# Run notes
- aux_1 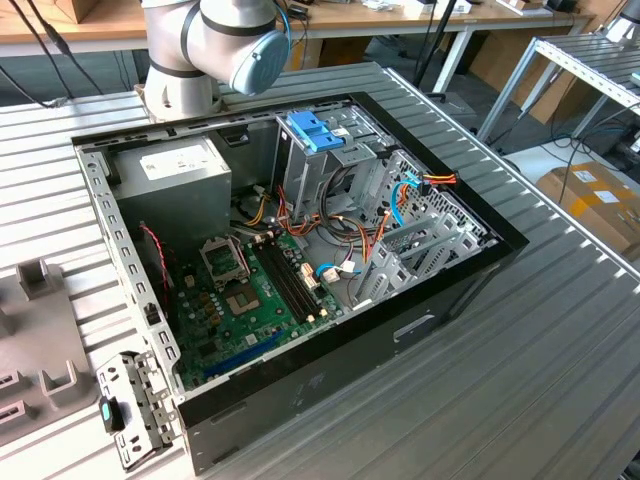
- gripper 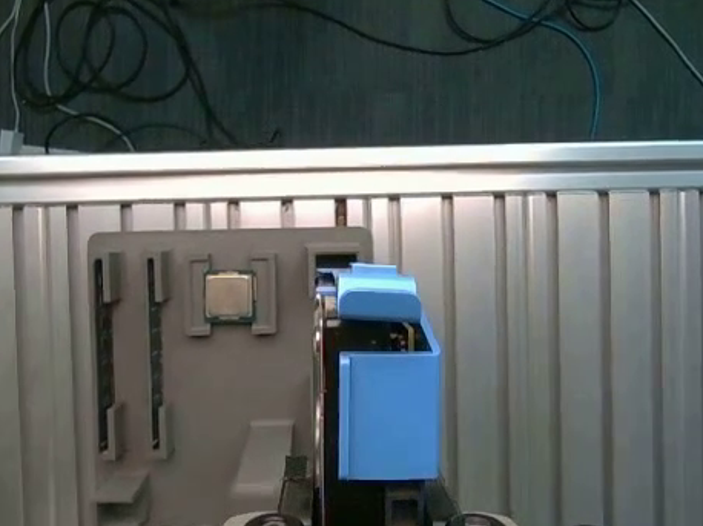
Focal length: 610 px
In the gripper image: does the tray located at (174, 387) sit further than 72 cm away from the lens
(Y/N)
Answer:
N
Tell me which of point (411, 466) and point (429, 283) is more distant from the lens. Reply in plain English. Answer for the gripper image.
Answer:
Point (429, 283) sits farther back.
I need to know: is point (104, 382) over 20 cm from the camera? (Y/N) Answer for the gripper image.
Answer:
Y
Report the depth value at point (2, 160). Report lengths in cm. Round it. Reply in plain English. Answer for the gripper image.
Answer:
44 cm.
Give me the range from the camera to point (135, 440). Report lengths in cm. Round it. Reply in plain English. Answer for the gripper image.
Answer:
Depth: 44 cm.
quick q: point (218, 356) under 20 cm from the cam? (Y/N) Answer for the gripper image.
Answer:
N
